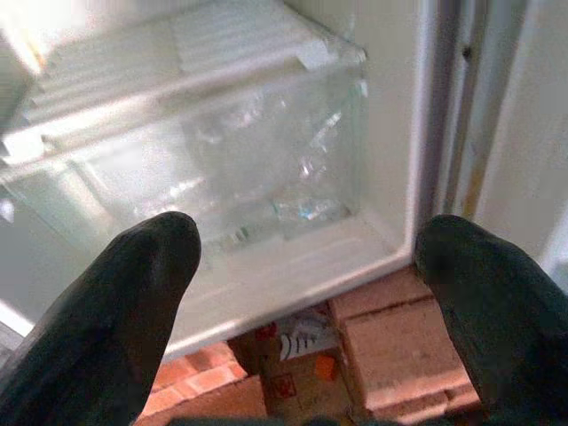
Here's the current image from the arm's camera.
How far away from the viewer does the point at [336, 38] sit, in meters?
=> 0.330m.
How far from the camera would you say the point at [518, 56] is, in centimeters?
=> 22.1cm.
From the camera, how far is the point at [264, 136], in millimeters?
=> 386mm.
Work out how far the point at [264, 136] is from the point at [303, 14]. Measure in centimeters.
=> 17.2cm.
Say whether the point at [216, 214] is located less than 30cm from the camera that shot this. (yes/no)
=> No.
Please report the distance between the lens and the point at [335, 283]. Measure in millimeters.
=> 440mm.
